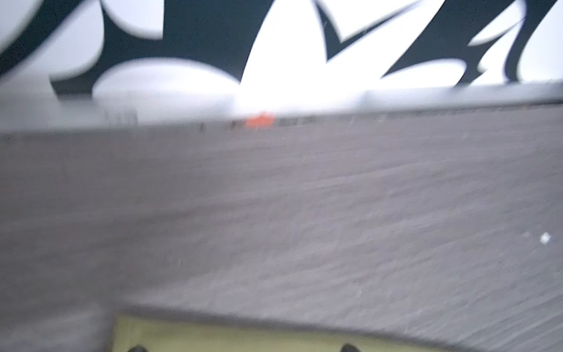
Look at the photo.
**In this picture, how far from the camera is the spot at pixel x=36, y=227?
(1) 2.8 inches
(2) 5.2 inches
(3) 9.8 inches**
(2)

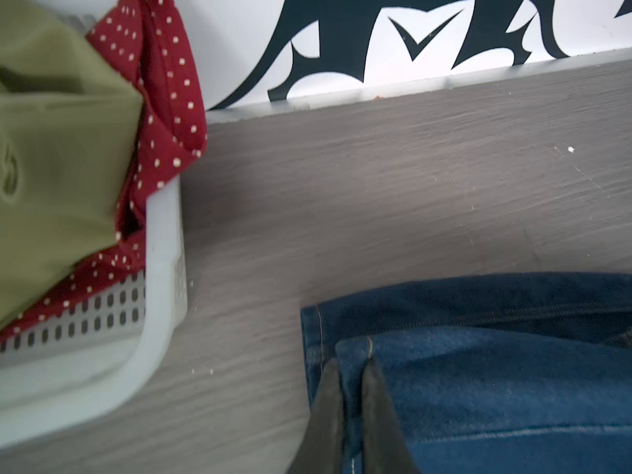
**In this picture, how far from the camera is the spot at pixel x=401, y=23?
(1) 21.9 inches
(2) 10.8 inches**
(2)

